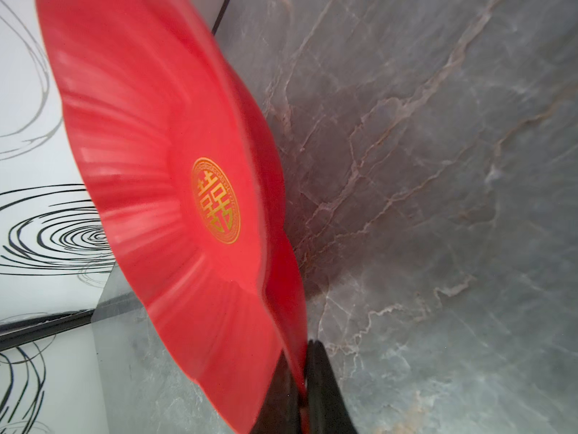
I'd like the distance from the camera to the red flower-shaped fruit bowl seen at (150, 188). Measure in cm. 21.2
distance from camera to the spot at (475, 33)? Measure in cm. 8.4
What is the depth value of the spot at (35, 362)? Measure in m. 0.659
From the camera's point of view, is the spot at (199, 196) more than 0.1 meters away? Yes
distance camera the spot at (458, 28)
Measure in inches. 3.5
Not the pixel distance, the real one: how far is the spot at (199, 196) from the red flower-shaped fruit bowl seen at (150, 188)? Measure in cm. 5.6
